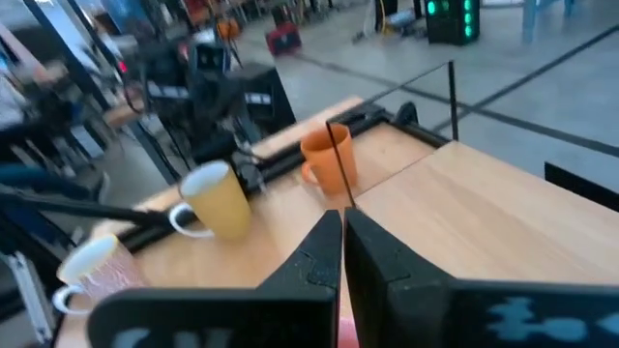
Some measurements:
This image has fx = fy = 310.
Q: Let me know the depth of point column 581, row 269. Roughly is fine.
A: 0.29 metres
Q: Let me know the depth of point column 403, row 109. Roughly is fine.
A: 0.68 metres
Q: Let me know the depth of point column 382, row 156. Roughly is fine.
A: 0.62 metres
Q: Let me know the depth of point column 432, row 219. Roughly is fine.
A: 0.40 metres
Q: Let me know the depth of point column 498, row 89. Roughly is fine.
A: 2.16 metres
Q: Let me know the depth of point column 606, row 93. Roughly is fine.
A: 1.76 metres
